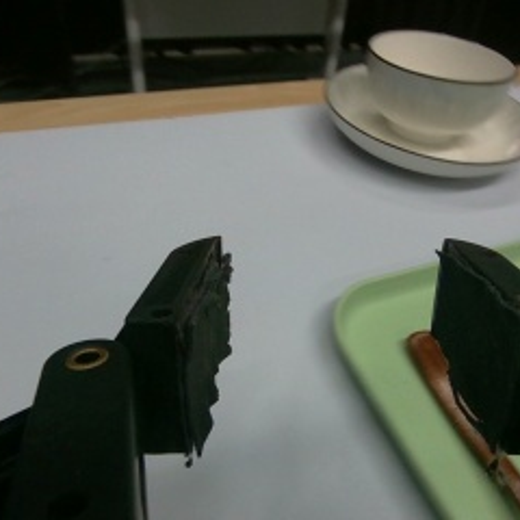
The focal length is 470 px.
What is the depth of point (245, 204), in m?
0.315
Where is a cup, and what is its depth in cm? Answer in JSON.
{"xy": [438, 79], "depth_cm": 32.3}
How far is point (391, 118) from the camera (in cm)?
36.8
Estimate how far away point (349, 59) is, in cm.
237.7
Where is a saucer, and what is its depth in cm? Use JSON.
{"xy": [510, 135], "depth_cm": 39.1}
